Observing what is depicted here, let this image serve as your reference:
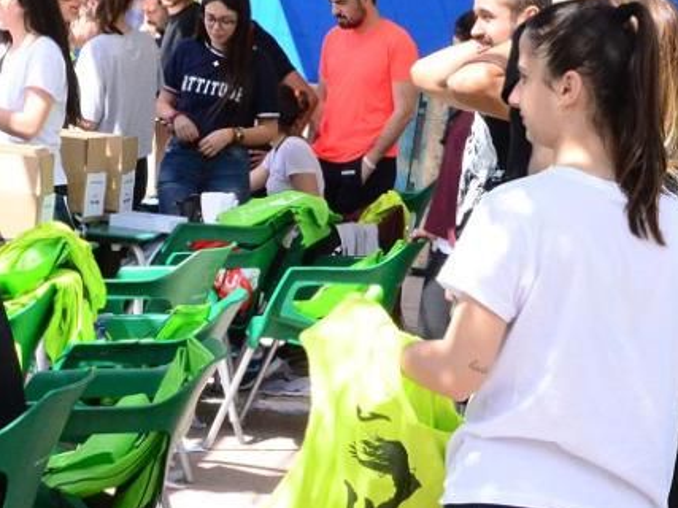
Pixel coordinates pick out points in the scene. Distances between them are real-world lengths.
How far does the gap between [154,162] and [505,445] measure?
718 centimetres

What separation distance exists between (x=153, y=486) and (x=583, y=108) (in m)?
1.88

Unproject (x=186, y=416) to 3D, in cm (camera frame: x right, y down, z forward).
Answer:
(-33, 36, 433)

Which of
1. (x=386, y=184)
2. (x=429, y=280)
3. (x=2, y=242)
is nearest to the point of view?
(x=429, y=280)

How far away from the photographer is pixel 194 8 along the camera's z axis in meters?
8.36

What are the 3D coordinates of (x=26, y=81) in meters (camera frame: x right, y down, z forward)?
(-1.02, -0.56, 6.43)

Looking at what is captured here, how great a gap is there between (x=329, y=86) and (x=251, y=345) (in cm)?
261

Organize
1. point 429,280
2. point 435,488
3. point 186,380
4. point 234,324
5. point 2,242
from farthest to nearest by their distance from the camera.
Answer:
point 234,324 > point 2,242 > point 429,280 > point 186,380 > point 435,488

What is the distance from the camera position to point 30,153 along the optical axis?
6.10 metres

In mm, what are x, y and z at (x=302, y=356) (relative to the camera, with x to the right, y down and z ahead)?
(-156, 437, 8484)

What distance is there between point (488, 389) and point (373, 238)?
520cm

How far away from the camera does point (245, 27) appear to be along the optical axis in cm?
820

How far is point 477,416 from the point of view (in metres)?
2.86

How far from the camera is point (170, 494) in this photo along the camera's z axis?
21.0 feet

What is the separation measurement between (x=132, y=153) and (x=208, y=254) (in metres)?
1.49

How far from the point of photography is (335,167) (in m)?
9.17

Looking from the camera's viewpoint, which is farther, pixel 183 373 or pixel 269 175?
pixel 269 175

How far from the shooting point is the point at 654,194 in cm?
284

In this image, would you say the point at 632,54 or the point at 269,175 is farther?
the point at 269,175

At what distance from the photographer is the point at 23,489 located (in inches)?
150

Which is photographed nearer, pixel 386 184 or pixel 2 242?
pixel 2 242

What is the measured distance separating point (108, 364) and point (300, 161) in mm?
3289

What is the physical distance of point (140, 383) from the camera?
4.53m
